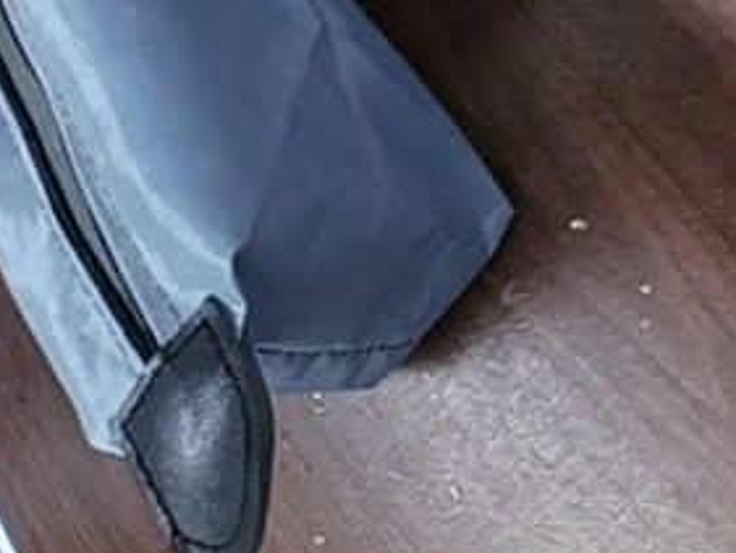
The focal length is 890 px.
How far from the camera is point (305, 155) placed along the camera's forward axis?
0.506 ft

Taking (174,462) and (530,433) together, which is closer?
(174,462)

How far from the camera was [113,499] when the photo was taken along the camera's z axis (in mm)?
307

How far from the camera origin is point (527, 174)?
0.207 meters

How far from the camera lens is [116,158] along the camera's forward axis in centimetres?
14.6

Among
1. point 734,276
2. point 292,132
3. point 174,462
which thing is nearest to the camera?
point 174,462

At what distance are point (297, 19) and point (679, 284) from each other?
101 mm

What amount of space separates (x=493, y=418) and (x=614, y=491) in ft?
0.115

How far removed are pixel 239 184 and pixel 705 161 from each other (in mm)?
103

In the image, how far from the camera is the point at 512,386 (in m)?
0.213

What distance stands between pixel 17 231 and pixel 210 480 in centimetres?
7.1

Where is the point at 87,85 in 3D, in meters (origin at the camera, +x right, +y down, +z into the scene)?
(-0.051, -0.034, 0.153)

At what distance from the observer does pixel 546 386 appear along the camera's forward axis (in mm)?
208

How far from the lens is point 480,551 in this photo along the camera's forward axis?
22.0 cm

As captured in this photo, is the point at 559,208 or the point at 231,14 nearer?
the point at 231,14

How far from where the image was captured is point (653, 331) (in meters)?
0.191

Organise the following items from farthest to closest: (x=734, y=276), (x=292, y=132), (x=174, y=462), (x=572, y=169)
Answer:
(x=572, y=169) > (x=734, y=276) > (x=292, y=132) > (x=174, y=462)

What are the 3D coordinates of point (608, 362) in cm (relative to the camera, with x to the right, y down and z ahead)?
(5.5, 2.0, 19.8)

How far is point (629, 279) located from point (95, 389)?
117 mm

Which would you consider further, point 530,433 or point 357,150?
point 530,433

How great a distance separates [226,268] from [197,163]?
0.067 ft

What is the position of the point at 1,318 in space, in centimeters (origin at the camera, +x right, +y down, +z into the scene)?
(-15.0, 2.0, 34.6)

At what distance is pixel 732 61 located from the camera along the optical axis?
6.95 inches
